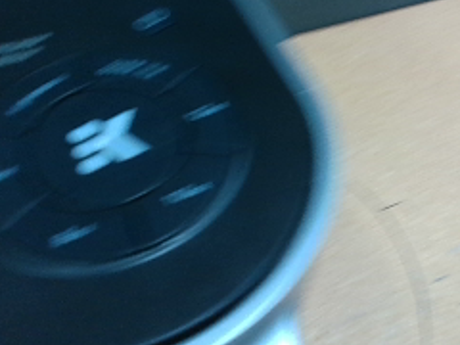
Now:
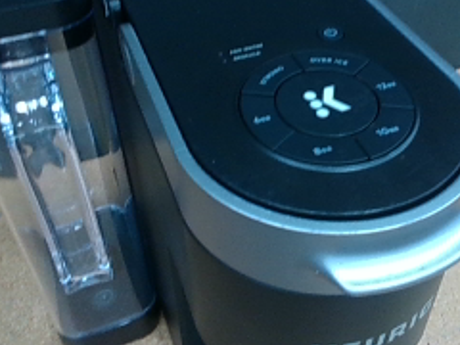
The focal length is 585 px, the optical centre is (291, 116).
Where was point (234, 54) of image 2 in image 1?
out of view
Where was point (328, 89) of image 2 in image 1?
[117, 118]
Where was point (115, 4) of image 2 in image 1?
out of view
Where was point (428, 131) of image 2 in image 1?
[248, 193]
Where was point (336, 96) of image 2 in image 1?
[125, 132]
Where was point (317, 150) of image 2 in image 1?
[68, 231]
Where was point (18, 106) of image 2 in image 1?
out of view
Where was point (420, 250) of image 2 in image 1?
out of view
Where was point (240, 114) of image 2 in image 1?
out of view
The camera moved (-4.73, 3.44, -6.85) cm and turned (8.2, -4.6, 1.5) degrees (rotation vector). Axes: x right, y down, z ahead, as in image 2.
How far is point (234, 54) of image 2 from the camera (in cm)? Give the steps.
Same point in image 1: out of view, so can't triangulate
Estimated depth ≈ 24.1 cm
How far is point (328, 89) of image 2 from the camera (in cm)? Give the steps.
Same point in image 1: (117, 118)
Lens distortion: small
Corrected for the turn = (117, 118) rotated by (-8.2, 4.6, -1.5) degrees = (167, 205)
Shift in x = 167 − 328 = -161 px
Pixels from centre = 167 − 291 = -124 px
Depth = (focal length × move right − pixels from centre × move ahead) ÷ shift = (585 × (-4.73) − (-124) × (-6.85)) ÷ (-161) = (-2767.05 − 849.4) ÷ (-161) = -3616.45 ÷ (-161) = 22.5 cm
